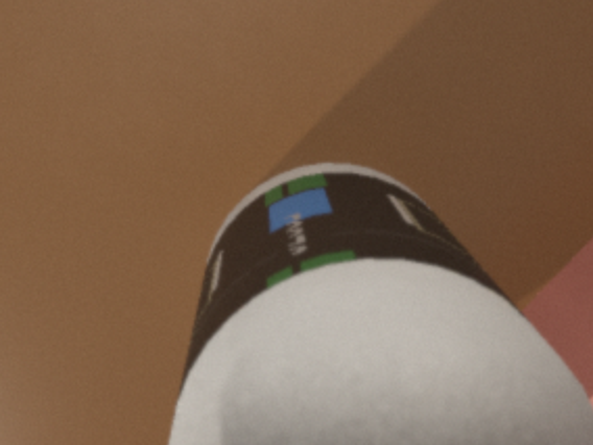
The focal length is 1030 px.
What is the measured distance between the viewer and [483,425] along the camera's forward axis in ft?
0.40

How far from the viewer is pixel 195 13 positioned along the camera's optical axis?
0.25 meters

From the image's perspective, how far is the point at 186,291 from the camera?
0.26 metres

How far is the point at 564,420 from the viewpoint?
134 mm

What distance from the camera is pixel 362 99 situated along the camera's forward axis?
25.2cm

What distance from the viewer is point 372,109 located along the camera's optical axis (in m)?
0.25

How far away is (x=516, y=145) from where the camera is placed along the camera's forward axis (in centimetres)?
25.6

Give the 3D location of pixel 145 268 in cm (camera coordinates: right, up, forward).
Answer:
(-3.8, -1.2, 25.9)

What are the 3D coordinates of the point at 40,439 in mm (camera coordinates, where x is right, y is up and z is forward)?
(-67, -57, 267)

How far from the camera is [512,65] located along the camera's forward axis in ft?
0.83

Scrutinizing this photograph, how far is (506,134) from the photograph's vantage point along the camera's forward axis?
255mm
